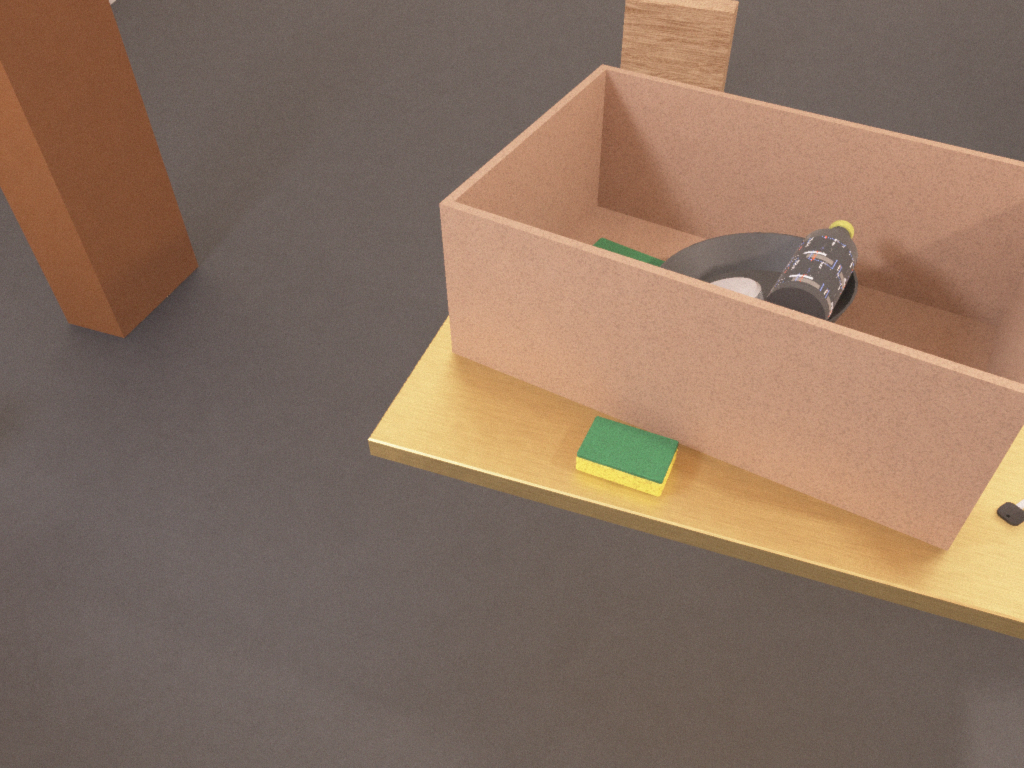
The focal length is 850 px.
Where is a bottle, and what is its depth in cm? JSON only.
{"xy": [817, 272], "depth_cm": 90.7}
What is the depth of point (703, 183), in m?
1.189
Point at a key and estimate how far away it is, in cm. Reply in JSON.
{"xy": [1012, 513], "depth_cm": 88.5}
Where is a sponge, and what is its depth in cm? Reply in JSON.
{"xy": [627, 455], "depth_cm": 91.7}
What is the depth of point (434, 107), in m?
2.916
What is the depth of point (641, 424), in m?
0.978
